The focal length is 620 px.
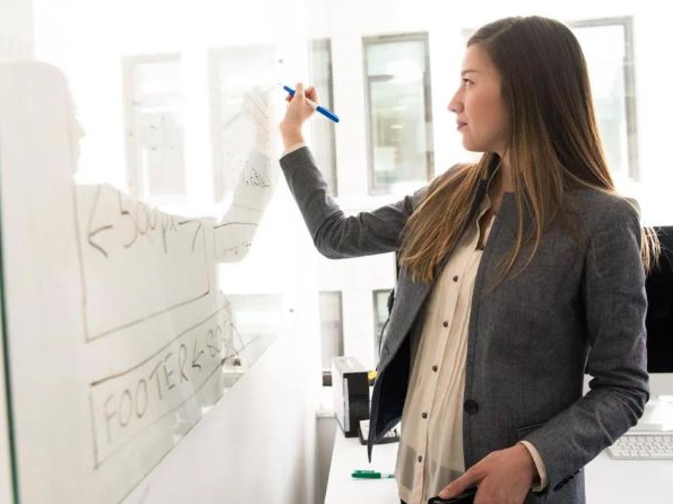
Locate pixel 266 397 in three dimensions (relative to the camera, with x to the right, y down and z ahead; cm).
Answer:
(-16, 33, 139)

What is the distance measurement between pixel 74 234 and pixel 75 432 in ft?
0.51

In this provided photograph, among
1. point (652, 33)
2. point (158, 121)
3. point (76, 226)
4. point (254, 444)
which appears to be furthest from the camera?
point (652, 33)

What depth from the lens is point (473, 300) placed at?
102 cm

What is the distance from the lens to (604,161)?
104 cm

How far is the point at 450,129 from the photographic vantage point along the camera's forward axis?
2.27 meters

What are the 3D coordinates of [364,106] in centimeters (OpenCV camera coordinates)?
(10, -55, 232)

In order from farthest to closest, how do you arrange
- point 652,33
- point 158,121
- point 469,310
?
point 652,33 > point 469,310 > point 158,121

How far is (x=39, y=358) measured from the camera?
1.44 ft

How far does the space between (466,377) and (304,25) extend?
162 centimetres

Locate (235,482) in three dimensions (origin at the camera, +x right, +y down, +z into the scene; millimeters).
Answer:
(-183, 420, 1129)

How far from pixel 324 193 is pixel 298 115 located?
181 mm

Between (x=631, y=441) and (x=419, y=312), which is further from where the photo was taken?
(x=631, y=441)

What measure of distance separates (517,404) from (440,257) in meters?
0.28

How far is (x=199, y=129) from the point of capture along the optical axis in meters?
0.85

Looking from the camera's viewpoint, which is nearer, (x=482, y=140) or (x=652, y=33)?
(x=482, y=140)

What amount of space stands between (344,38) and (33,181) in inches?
79.8

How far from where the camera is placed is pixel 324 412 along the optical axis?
90.2 inches

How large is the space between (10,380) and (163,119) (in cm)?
39

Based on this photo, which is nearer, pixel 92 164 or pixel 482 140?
pixel 92 164

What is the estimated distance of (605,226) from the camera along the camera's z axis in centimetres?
95

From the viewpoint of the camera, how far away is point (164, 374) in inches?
27.8

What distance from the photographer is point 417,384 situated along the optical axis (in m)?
1.13
